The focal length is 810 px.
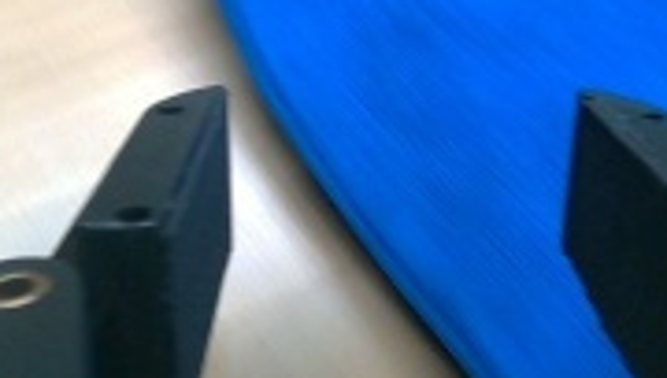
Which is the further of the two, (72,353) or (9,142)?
(9,142)

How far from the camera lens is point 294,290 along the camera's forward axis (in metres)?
0.132

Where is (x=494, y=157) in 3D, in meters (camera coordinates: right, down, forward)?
(0.029, -0.006, 0.148)

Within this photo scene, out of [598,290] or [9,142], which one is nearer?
[598,290]

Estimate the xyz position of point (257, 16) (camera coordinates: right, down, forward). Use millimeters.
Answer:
(-15, -33, 153)

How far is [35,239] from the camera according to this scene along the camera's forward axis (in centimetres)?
12.5

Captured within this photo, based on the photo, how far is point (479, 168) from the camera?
147 mm

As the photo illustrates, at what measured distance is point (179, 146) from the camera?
8.7 cm

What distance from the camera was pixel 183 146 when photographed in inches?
3.41

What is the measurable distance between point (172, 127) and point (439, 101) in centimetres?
7.3

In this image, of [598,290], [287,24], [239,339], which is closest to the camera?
[598,290]

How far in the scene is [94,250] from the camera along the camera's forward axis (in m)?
0.073

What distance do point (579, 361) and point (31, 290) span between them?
9.5 cm

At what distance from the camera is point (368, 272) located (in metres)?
0.138

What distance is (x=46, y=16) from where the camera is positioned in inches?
5.70

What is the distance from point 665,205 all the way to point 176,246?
0.157 ft

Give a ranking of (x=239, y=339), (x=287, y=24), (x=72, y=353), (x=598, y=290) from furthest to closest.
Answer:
(x=287, y=24), (x=239, y=339), (x=598, y=290), (x=72, y=353)

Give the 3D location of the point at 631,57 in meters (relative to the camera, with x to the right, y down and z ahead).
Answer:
(0.062, -0.028, 0.167)

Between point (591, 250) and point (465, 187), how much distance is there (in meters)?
0.049

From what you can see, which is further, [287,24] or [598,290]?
[287,24]

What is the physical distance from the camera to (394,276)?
0.442 feet

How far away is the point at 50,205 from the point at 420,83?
7.1cm
